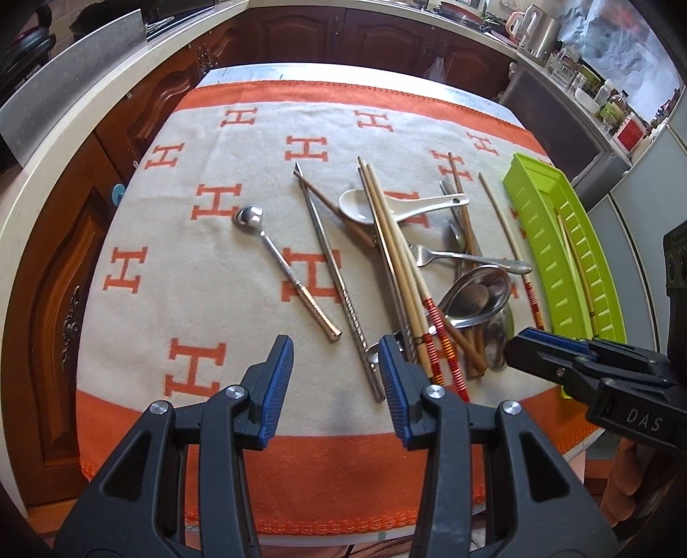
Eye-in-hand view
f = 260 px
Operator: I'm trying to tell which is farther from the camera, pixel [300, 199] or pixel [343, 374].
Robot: pixel [300, 199]
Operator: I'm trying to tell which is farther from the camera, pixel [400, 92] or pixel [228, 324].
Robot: pixel [400, 92]
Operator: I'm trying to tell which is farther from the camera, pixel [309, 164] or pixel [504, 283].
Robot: pixel [309, 164]
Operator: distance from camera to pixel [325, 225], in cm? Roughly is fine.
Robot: 22 centimeters
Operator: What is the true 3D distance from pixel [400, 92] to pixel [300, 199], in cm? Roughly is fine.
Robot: 30 centimeters
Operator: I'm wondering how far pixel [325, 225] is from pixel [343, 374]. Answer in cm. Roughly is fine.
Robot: 12 centimeters
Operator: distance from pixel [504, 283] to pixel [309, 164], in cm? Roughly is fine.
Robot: 21 centimeters
